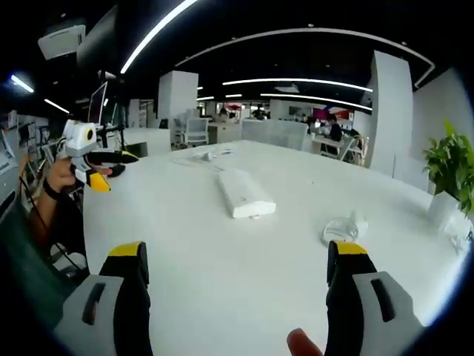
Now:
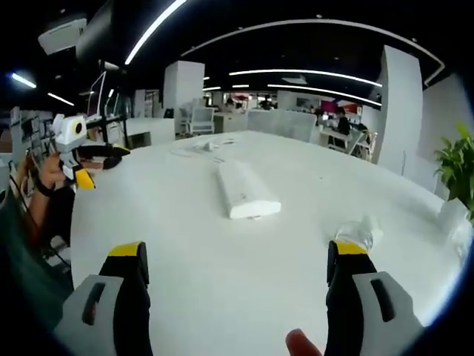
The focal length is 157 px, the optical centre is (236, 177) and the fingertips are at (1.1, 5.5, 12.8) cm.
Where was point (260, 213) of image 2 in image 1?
[259, 212]
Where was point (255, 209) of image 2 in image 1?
[254, 209]
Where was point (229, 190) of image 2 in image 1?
[230, 194]
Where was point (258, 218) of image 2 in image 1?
[258, 217]
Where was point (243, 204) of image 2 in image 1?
[244, 205]
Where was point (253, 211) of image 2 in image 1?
[253, 211]
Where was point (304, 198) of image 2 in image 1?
[297, 200]
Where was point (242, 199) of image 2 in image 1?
[243, 201]
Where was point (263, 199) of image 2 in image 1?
[261, 201]
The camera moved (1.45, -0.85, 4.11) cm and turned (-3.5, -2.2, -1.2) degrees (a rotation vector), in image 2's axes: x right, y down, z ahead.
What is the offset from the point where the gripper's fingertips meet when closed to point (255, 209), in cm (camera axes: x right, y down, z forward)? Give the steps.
Match in image 1: (254, 209)
Lens distortion: small
With the camera's turn undone = (254, 209) rotated by (3.5, 2.2, 1.2) degrees = (259, 200)
Shift in y = 200 - 209 = -9 px, too small to triangulate
Depth by eye ≈ 25.7 cm
Right of the camera = (x - centre x) * depth / focal length = (255 - 236) * 25.7 / 157 = 3.1 cm
Down from the camera = (y - centre y) * depth / focal length = (209 - 177) * 25.7 / 157 = 5.2 cm
Offset = (right, down, depth) - fingertips = (3.1, 5.2, 25.7) - (1.1, 5.5, 12.8) = (2.0, -0.3, 12.9) cm
Would the fingertips close on that exact spot? no
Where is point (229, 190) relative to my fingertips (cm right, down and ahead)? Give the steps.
Match in image 1: (230, 194)
Lens distortion: small
With the camera's turn undone = (230, 194) rotated by (3.5, 2.2, 1.2) degrees = (236, 184)
Shift in x = 236 - 229 = 7 px, too small to triangulate
Depth by eye ≈ 30.1 cm
Right of the camera = (x - centre x) * depth / focal length = (229 - 236) * 30.1 / 157 = -1.3 cm
Down from the camera = (y - centre y) * depth / focal length = (190 - 177) * 30.1 / 157 = 2.5 cm
Offset = (right, down, depth) - fingertips = (-1.3, 2.5, 30.1) - (1.1, 5.5, 12.8) = (-2.4, -3.0, 17.3) cm
Would the fingertips close on that exact spot? no
